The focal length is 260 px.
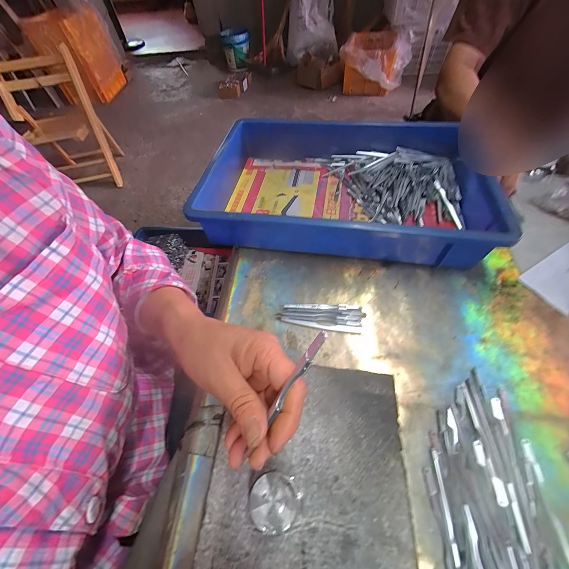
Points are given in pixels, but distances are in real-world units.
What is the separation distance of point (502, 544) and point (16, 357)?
0.37 meters

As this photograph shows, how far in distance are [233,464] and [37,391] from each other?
0.14 metres

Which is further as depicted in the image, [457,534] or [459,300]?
[459,300]

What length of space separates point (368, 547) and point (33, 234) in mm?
314

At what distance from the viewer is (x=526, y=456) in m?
0.24

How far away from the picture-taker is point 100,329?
0.20m

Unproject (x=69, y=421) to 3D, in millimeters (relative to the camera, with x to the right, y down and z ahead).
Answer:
(-147, 94, 179)

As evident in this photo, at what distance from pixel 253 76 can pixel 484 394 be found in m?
2.25

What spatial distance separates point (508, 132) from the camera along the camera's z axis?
0.68m

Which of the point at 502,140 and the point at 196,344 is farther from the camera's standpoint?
the point at 502,140

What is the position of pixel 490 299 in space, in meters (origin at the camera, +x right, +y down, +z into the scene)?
(0.272, 0.020, 0.344)

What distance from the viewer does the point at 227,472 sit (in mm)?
212

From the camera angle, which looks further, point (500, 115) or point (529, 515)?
point (500, 115)

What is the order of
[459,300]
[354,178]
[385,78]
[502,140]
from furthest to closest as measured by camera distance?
[385,78] > [502,140] > [354,178] > [459,300]

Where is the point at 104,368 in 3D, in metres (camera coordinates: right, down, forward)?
(-0.138, 0.064, 0.200)

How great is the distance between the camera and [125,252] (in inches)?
11.95

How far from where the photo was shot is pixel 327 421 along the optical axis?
22.7 centimetres

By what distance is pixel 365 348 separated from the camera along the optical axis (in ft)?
1.05

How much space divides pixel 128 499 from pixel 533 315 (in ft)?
1.67

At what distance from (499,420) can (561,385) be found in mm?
91

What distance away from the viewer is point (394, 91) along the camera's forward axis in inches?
65.88

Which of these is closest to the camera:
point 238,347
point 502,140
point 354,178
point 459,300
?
point 238,347

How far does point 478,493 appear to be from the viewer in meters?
0.23
